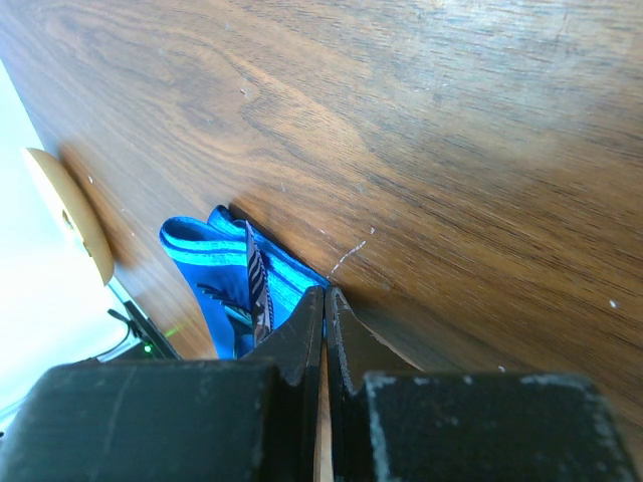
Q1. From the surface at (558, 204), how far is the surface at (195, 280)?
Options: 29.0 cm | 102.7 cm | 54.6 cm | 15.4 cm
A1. 15.4 cm

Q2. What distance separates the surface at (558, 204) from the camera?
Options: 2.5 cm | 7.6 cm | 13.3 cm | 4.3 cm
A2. 7.6 cm

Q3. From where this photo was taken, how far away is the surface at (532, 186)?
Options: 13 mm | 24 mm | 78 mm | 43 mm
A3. 78 mm

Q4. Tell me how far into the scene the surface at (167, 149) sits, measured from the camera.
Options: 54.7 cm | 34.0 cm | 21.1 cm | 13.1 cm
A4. 21.1 cm

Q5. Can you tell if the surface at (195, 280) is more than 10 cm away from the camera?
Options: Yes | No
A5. Yes

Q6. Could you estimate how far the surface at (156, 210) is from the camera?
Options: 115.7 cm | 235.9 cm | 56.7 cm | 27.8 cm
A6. 27.8 cm

